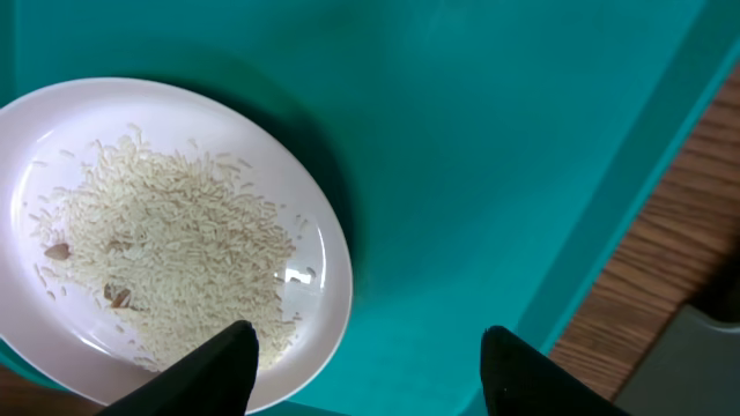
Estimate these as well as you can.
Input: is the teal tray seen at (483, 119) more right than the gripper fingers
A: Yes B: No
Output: A
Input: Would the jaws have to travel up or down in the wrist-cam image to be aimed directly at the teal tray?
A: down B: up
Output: B
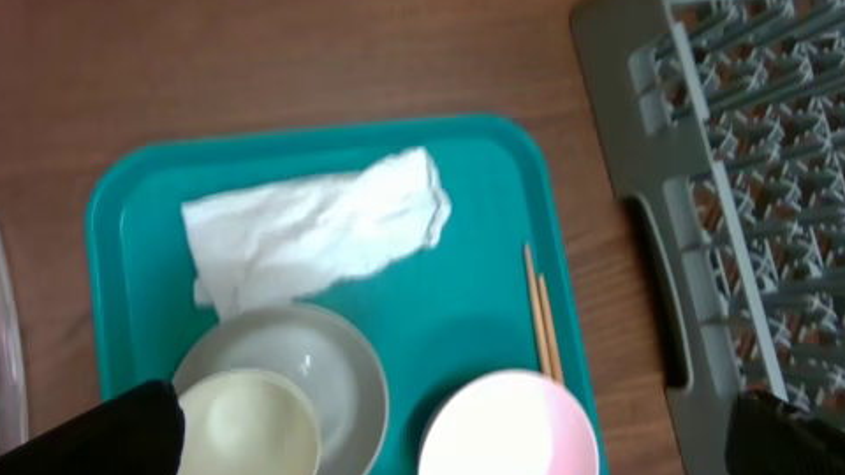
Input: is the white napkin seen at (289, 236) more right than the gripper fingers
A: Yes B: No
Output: B
